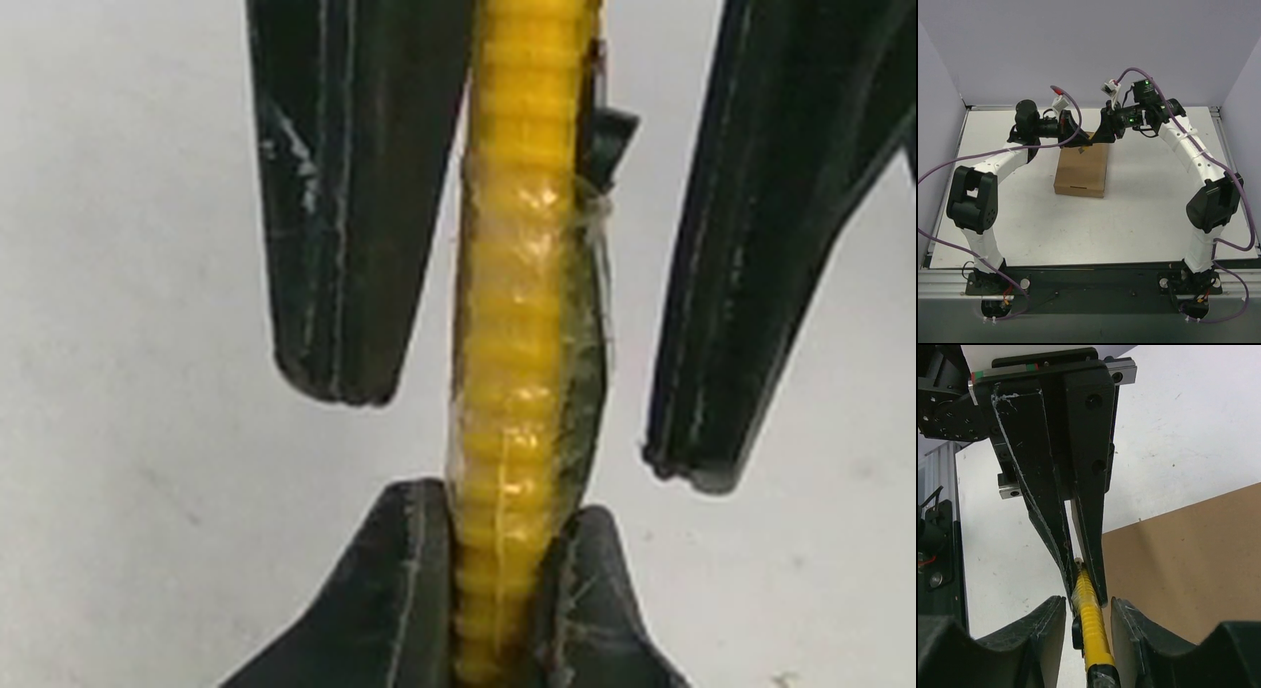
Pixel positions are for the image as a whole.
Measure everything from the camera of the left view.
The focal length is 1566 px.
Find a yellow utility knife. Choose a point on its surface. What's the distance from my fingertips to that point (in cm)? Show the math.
Where the fingertips would meet: pixel (498, 536), depth ≈ 14.9 cm
Yellow utility knife: pixel (541, 61), depth ≈ 11.9 cm
Ahead = object depth - fingertip depth = 11.9 - 14.9 = -3.0 cm
Right of the fingertips ≈ 0.4 cm
Down from the fingertips ≈ -3.9 cm
Straight-line distance = sqrt(ahead^2 + right^2 + down^2) = sqrt((-3.0)^2 + 0.4^2 + (-3.9)^2) = 4.9 cm
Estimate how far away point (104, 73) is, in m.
0.526
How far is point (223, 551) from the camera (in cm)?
43.4
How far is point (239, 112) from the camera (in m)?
0.539
